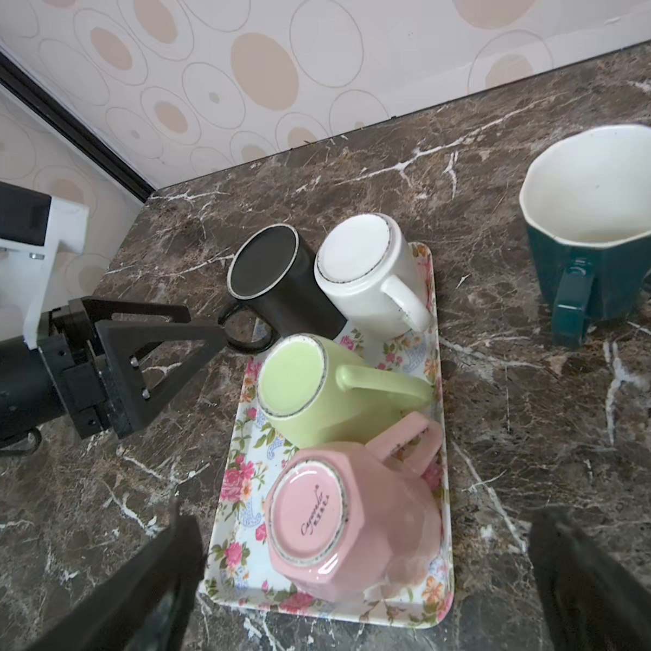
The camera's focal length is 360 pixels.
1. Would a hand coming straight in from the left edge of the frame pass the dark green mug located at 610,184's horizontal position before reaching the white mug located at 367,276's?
No
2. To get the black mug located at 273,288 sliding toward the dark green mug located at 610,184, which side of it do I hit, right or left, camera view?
Left
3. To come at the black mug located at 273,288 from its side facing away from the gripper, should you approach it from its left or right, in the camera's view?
Left
